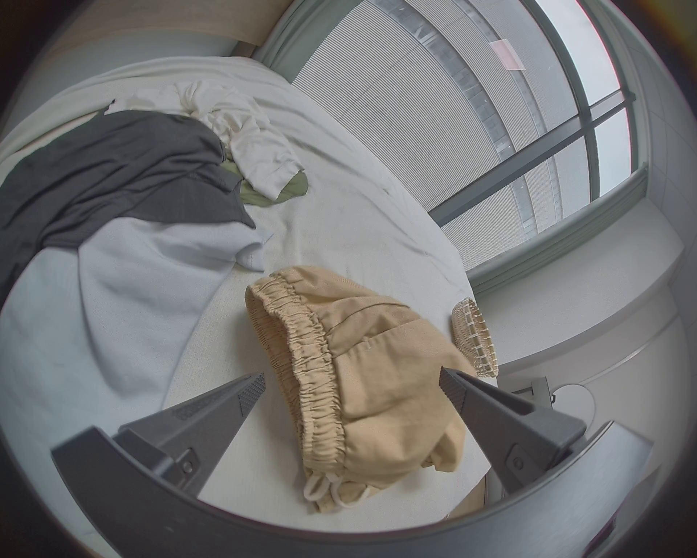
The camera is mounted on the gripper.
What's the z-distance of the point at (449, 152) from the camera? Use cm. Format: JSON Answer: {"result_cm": 100.5}
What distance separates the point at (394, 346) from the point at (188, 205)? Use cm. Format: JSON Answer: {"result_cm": 23.1}
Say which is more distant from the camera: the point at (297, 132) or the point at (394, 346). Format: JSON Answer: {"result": "point at (297, 132)"}
